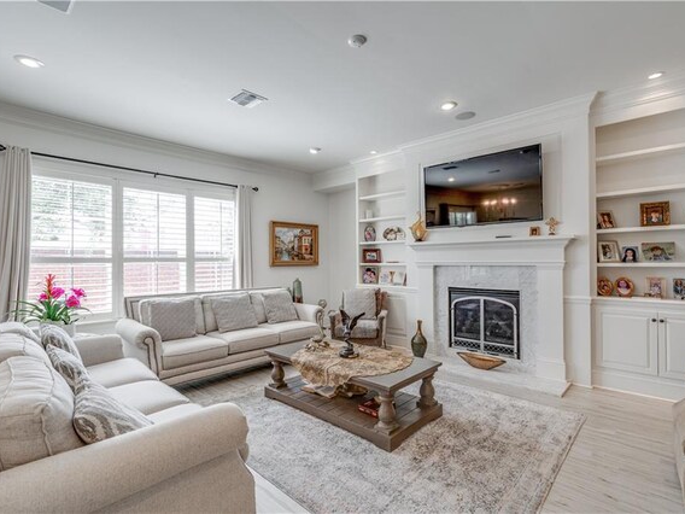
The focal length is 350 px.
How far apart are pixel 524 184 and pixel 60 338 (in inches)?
163

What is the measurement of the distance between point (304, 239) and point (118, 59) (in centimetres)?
374

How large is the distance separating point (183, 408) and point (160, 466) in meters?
0.89

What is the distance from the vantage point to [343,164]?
18.5ft

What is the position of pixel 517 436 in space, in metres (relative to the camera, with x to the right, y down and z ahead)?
(1.24, 1.27, 2.45)

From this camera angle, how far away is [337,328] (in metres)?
4.56

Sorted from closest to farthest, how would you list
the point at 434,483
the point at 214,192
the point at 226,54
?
the point at 434,483
the point at 226,54
the point at 214,192

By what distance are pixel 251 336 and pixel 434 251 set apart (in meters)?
2.42

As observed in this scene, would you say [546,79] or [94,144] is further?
[94,144]

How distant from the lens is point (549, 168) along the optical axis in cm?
360

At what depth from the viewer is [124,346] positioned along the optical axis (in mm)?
3550

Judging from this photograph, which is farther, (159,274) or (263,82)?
(159,274)

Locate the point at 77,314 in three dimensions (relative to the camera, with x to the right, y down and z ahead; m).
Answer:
(-2.83, 0.61, 3.87)

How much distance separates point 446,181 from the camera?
168 inches

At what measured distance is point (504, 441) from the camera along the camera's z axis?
2393mm

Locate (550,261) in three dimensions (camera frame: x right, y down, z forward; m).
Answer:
(2.11, 0.04, 3.50)

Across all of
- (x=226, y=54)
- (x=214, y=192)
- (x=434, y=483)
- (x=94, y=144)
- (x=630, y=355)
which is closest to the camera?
(x=434, y=483)

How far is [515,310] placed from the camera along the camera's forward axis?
3802 millimetres

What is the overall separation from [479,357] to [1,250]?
16.2 ft

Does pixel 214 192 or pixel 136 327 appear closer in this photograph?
pixel 136 327

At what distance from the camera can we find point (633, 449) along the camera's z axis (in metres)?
2.26

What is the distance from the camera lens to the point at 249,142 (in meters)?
4.58

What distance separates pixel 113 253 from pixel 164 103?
1882 mm
